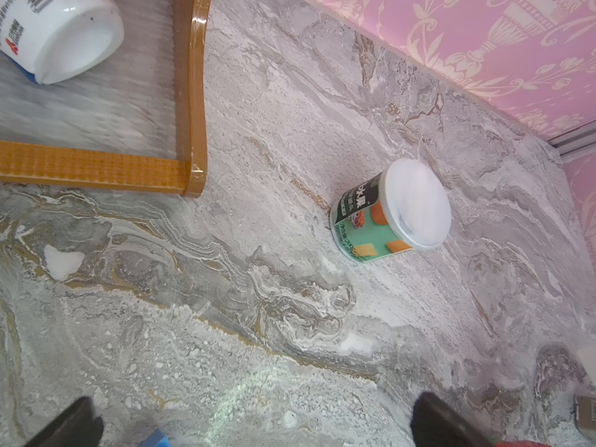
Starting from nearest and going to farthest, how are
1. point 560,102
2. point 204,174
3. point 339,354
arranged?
point 204,174
point 339,354
point 560,102

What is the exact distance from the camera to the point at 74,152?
0.571 feet

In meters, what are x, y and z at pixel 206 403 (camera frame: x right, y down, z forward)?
(-0.059, 0.106, 0.198)

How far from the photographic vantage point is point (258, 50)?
0.31 m

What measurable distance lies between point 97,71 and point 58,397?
19.8 cm

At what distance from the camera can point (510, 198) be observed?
0.50 metres

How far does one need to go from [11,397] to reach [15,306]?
0.04m

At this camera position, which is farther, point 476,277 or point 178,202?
point 476,277

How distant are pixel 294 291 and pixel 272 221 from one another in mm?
56

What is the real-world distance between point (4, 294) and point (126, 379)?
79 millimetres

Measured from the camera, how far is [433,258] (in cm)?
36.8

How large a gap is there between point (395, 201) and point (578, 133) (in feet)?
2.06

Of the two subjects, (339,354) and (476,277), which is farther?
(476,277)

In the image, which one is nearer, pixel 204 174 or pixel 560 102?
pixel 204 174

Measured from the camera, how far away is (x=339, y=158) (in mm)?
331

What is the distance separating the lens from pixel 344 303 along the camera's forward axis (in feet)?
0.93

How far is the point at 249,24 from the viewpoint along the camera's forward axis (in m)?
0.32

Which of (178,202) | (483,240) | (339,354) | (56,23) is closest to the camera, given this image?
(56,23)

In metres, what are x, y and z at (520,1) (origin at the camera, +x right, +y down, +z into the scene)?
(0.266, -0.253, 0.434)

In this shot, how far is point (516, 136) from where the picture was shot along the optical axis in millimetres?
580

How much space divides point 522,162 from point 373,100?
0.32 metres

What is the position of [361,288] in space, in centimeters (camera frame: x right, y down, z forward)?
(5.4, 5.4, 29.8)

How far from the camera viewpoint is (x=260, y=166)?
0.899 feet
